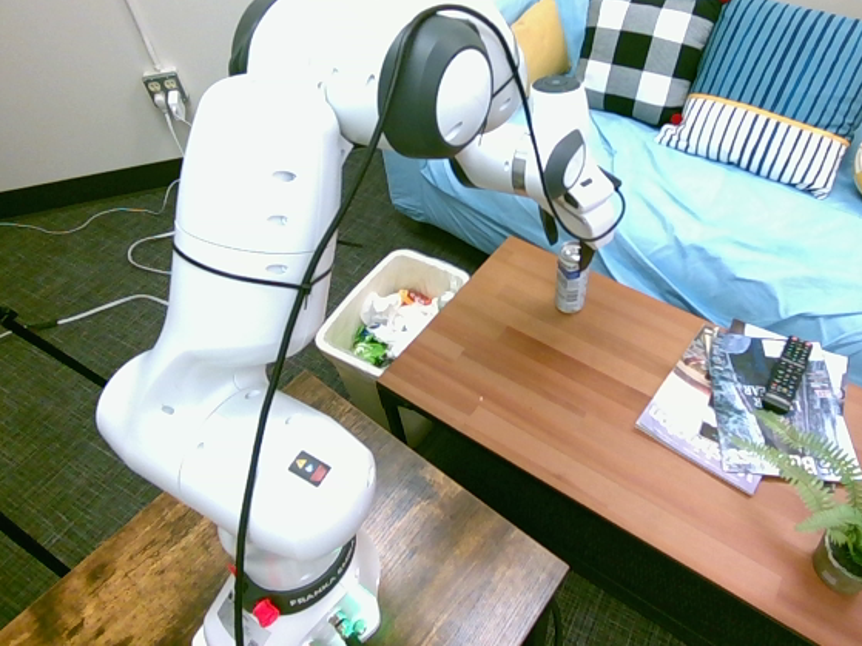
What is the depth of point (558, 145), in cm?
80.2
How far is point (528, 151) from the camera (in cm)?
80.6
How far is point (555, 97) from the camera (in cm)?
81.9
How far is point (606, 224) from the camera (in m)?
0.94
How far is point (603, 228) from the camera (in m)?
0.94
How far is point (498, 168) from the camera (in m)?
0.83
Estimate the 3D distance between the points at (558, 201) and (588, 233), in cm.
7.8
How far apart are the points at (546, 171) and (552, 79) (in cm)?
14.3
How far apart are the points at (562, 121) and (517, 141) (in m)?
0.07
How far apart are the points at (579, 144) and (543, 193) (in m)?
0.08
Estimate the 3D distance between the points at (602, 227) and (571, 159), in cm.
16.1
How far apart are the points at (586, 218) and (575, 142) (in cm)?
13.8
